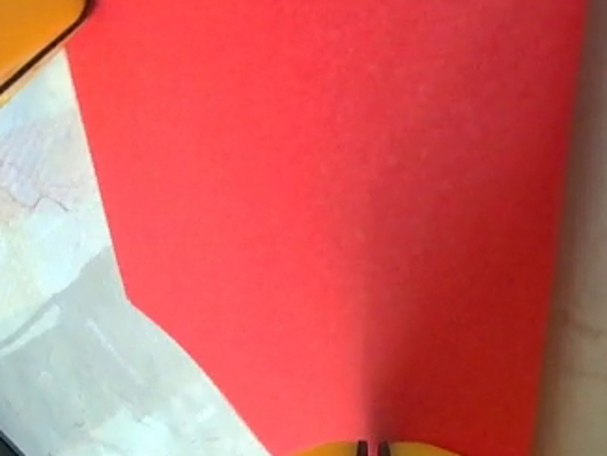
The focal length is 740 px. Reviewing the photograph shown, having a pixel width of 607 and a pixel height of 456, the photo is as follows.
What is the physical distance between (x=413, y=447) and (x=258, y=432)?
55mm

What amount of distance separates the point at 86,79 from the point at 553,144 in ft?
0.28

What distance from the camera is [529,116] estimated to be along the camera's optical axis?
65mm

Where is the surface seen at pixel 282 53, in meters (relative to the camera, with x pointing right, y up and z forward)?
(-0.002, 0.020, 0.085)

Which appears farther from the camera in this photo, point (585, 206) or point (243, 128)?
point (243, 128)

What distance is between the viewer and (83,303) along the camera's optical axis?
0.18 metres

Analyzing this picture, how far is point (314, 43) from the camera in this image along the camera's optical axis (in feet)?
0.27

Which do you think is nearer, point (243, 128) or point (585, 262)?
point (585, 262)

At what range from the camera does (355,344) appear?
0.324ft

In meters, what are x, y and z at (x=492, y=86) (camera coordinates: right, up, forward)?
(0.017, 0.013, 0.066)

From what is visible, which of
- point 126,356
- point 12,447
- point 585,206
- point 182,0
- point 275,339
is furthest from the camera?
point 12,447

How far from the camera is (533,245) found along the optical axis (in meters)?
0.07

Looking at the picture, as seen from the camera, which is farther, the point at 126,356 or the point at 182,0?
the point at 126,356

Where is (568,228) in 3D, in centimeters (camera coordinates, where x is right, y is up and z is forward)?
(2.5, 0.0, 6.7)

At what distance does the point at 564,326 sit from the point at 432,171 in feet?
0.07

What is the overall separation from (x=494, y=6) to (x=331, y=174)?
0.104 feet

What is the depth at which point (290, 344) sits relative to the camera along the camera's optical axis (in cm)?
11.3

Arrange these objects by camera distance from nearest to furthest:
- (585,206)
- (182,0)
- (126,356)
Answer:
1. (585,206)
2. (182,0)
3. (126,356)

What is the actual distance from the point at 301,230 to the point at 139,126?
0.04m

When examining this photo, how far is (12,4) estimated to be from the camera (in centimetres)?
9.9

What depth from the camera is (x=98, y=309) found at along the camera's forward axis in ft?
0.57

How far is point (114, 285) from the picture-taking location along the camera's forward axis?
0.16m

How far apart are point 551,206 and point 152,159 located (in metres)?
0.07
